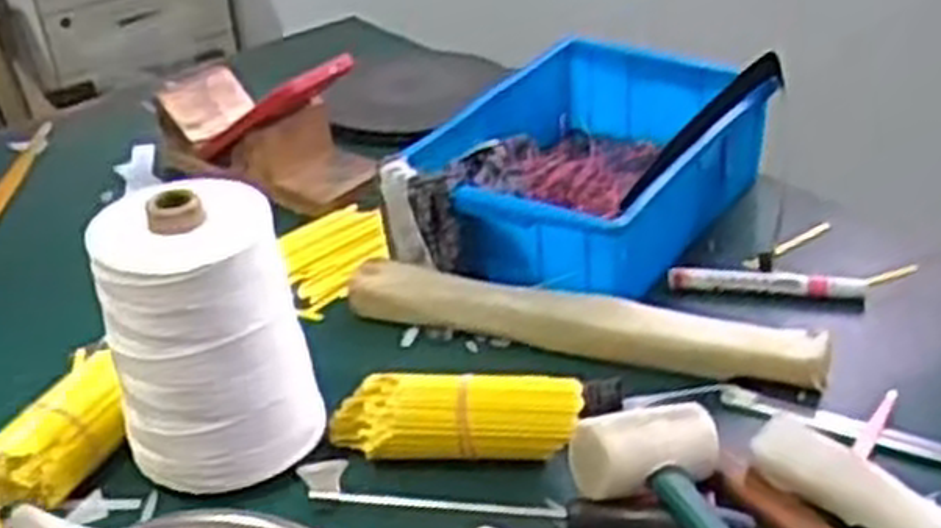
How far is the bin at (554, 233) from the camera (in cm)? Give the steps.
Edge pixels: (402, 158), (764, 158)
Physical size parallel to the image plane ≈ 28.5 cm
Size in pixels = 764 - 402 = 362 px
Focal length ≈ 1190 px
Depth = focal length · physical size / size in pixels = 1190 · 28.5 / 362 = 93.7 cm
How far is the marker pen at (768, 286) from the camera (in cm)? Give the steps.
Edge pixels: (667, 277), (870, 290)
Physical size parallel to the image plane ≈ 14.7 cm
Size in pixels = √((870 - 667)² + (290 - 277)²) = 203 px
Depth = focal length · physical size / size in pixels = 1190 · 14.7 / 203 = 86.2 cm
